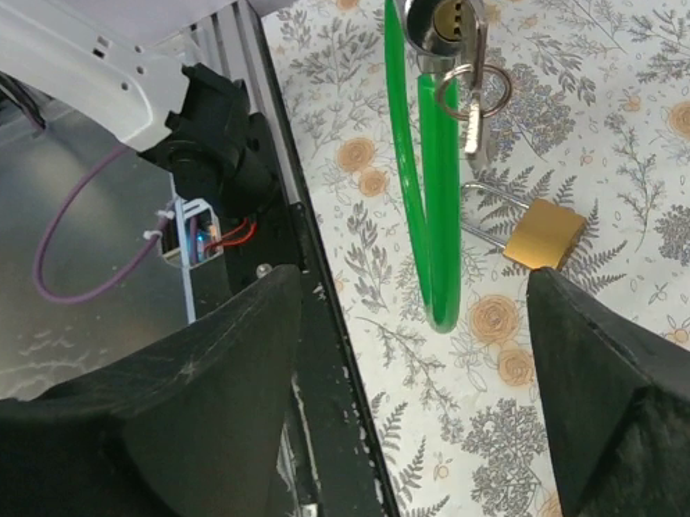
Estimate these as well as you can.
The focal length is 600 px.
Query: Give me the side offset to the brass padlock at <549, 230>, measured from the fingertips. Use centimeters. Round it.
Result: right by 10 cm
Query: how far do the fingers have to go forward to get to the brass padlock at <549, 230>
Use centimeters. Round it.
Result: 20 cm
